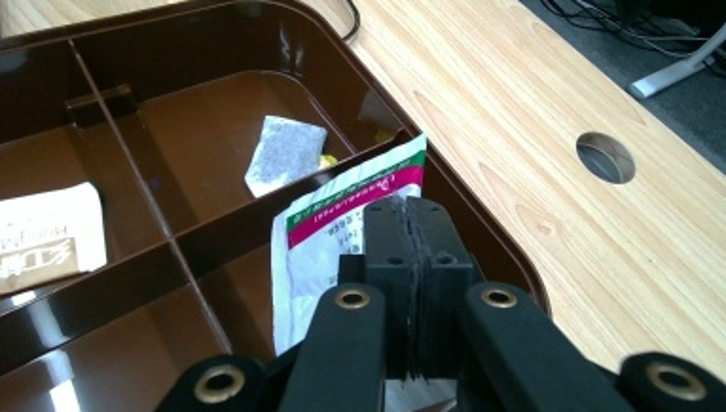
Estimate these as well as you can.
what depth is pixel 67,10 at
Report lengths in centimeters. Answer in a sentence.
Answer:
Its depth is about 29.1 cm.
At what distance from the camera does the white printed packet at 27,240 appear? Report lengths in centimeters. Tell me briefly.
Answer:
Roughly 19.9 cm from the viewpoint.
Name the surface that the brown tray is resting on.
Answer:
A light wooden table
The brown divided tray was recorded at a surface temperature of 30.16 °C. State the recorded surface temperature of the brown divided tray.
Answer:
30.16 °C
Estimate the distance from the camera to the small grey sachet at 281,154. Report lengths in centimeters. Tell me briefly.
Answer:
Looks like 24.7 cm.
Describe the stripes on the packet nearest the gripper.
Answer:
It has a green stripe beside a magenta stripe on a white background.
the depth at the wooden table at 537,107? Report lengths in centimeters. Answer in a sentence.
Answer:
The depth is 33.2 cm.
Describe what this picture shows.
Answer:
A black gripper is over a brown divided tray holding several small packets, on a light wooden table.
